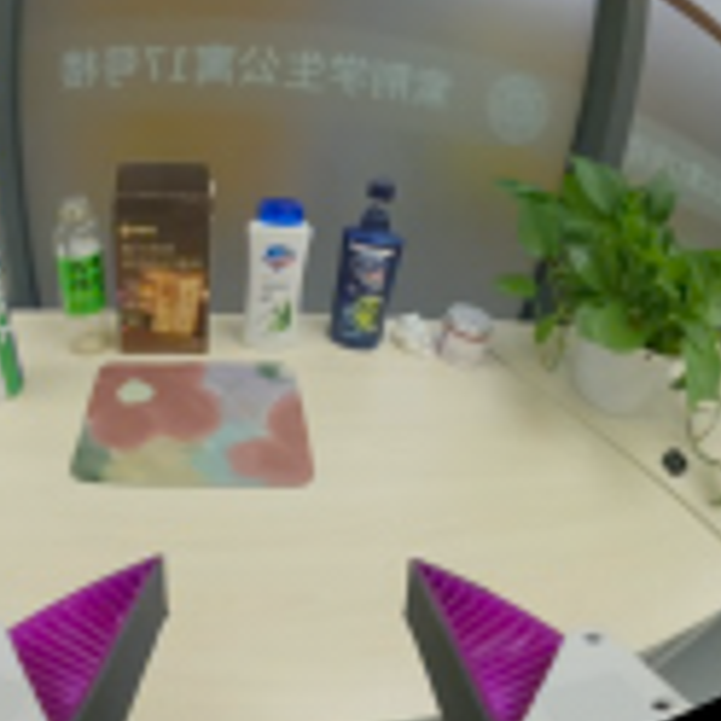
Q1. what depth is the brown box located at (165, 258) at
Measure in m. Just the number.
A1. 0.566

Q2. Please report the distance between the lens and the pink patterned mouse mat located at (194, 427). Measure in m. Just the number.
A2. 0.544

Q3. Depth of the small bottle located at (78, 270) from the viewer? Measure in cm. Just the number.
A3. 54.3

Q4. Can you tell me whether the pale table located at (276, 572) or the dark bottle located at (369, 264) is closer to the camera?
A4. pale table

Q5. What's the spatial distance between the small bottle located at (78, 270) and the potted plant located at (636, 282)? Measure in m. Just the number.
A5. 0.719

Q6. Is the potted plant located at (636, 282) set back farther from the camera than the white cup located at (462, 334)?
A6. no

